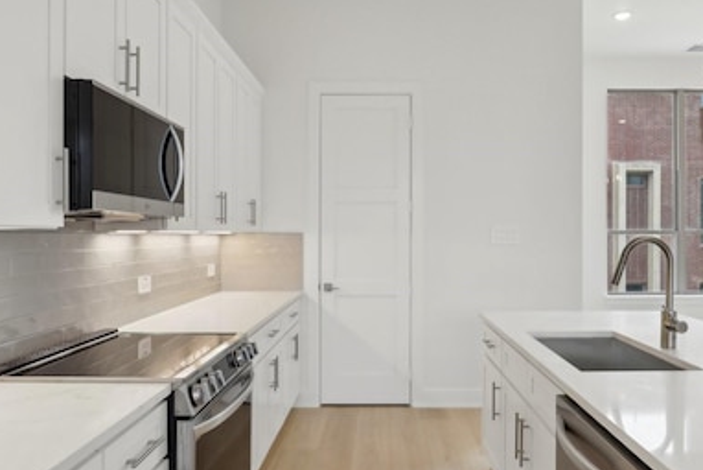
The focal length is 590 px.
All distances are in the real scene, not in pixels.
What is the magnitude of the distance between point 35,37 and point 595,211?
565 centimetres

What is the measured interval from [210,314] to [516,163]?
7.99 feet

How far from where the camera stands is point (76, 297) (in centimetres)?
239

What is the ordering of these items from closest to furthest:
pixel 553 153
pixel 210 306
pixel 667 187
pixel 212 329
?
pixel 212 329 → pixel 210 306 → pixel 553 153 → pixel 667 187

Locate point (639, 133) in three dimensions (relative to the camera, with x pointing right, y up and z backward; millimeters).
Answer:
(3127, 1098, -6227)

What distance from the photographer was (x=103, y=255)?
2622mm

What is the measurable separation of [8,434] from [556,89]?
13.0 ft

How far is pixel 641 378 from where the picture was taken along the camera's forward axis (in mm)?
1702

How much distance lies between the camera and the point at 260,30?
435cm

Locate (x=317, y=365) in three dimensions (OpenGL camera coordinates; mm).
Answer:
(-238, -946, -4346)

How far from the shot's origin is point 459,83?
4291 mm

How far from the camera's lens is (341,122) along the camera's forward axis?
4321mm

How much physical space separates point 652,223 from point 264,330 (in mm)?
4924

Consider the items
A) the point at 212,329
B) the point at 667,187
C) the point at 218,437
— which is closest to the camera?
the point at 218,437

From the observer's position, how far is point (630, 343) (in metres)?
2.32

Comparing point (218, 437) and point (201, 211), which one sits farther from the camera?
point (201, 211)

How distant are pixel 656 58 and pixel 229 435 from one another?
19.5 feet

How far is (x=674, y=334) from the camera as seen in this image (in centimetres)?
216

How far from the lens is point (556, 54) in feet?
13.9

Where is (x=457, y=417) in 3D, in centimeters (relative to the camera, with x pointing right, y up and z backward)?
(74, -125, -408)

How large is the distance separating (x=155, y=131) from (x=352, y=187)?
223 centimetres

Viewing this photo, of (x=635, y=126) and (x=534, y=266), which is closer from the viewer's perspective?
(x=534, y=266)

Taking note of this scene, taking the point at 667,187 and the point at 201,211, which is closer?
the point at 201,211
